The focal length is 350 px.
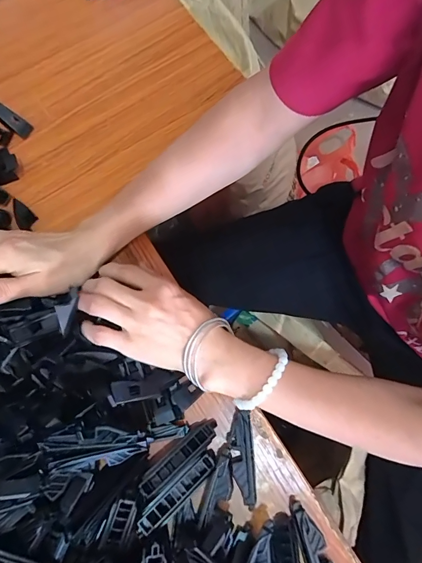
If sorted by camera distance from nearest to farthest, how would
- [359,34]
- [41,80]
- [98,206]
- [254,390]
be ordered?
[359,34] → [254,390] → [98,206] → [41,80]

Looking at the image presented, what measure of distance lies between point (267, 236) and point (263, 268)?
4.4 centimetres

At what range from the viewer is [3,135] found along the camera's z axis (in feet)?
1.371

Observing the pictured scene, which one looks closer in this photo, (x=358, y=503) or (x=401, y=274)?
(x=401, y=274)

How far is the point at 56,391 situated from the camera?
311 mm

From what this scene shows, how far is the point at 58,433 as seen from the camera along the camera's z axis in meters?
0.278

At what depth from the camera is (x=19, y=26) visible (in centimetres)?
45.9

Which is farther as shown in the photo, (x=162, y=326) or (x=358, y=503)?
(x=358, y=503)

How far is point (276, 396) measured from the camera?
285 millimetres

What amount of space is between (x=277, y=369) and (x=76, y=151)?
325 mm

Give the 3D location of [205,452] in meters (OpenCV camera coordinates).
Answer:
(-0.005, 0.150, 0.304)

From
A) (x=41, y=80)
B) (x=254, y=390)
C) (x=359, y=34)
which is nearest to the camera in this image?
(x=359, y=34)

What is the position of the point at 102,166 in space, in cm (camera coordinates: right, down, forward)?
(-12.1, -12.8, 40.4)

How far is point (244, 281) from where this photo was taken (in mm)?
501

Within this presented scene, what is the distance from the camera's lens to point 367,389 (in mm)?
288

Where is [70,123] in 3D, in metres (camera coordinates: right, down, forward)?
(-0.162, -0.183, 0.423)

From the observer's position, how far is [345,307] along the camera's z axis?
46.5cm

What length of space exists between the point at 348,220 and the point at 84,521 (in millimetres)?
407

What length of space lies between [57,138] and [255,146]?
233 mm

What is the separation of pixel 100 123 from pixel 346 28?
282mm

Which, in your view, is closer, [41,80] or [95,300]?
[95,300]

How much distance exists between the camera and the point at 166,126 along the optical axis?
0.414 m

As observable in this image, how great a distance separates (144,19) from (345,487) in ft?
2.130
